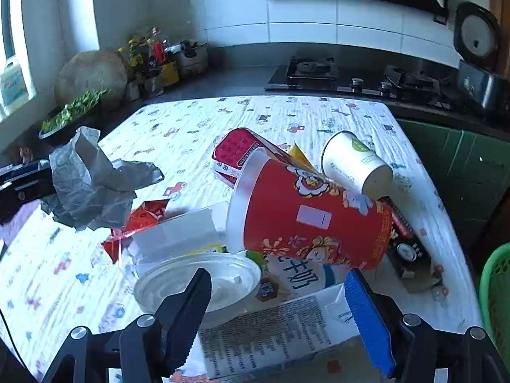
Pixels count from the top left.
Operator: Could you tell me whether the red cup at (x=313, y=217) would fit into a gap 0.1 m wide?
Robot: yes
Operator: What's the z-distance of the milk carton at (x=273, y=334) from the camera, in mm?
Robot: Depth: 140 mm.
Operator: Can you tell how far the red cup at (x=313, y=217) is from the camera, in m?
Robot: 0.161 m from the camera.
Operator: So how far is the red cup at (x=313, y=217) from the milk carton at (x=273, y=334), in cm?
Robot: Around 8.0 cm.
